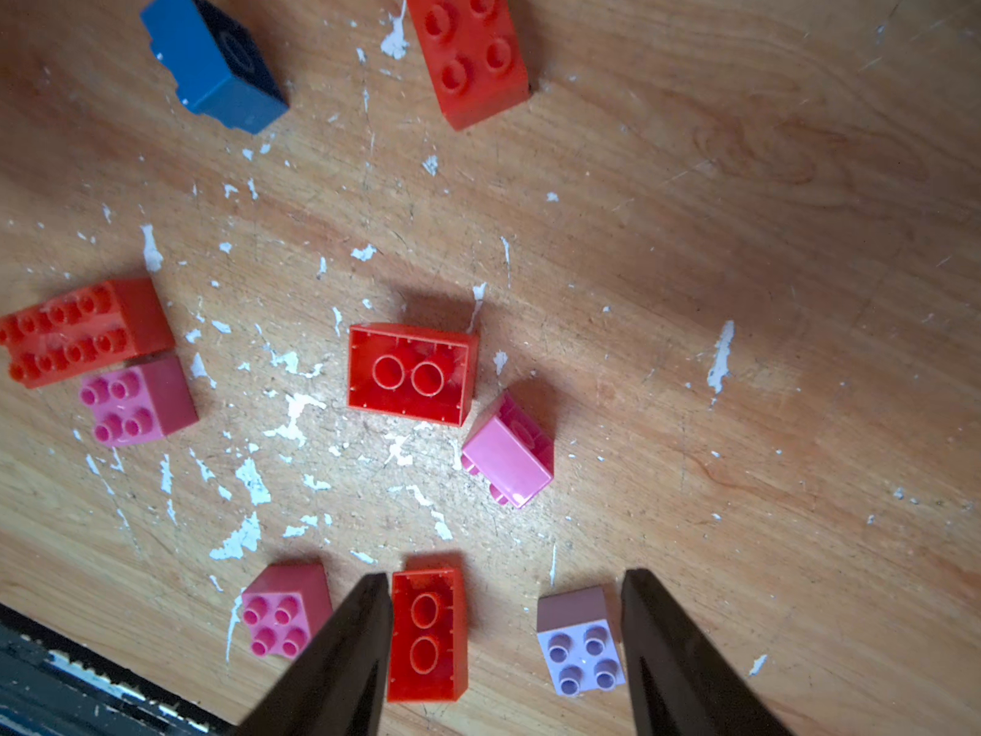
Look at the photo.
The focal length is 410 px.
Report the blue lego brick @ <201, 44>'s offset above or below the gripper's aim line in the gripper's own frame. up 11.4 centimeters
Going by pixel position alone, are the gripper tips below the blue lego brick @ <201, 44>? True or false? true
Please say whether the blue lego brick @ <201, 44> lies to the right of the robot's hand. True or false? false
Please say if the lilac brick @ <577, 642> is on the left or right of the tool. right
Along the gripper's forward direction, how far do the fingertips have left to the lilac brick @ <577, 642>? around 4.7 centimeters
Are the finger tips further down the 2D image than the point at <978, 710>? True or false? false
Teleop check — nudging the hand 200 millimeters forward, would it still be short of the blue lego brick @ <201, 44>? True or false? false
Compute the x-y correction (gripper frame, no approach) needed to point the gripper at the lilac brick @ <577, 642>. right 3.0 centimeters, down 9.7 centimeters
